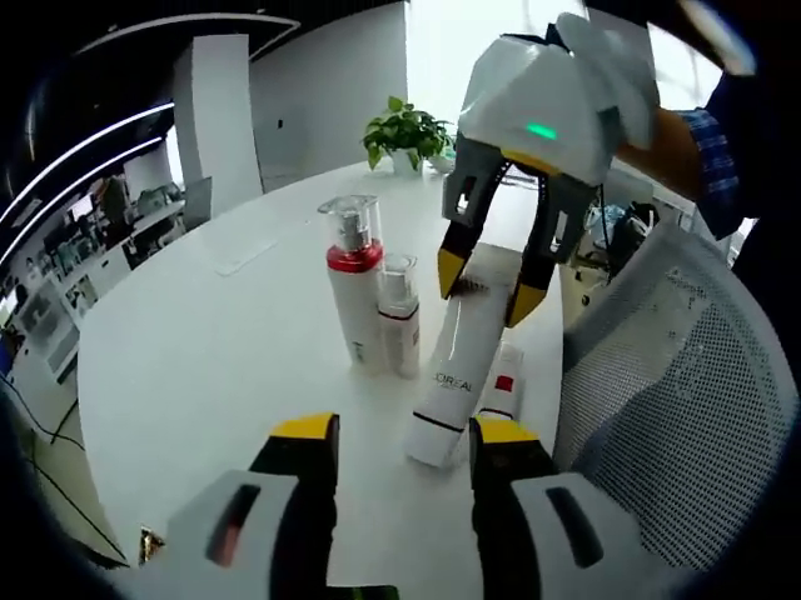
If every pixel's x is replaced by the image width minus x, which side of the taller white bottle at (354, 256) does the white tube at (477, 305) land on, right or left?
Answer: Left
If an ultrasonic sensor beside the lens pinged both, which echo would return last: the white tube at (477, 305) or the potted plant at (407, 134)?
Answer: The potted plant
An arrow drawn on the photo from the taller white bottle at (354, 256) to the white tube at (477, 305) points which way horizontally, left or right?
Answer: Right
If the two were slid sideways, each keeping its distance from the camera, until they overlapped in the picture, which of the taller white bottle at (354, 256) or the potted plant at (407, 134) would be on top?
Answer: The taller white bottle
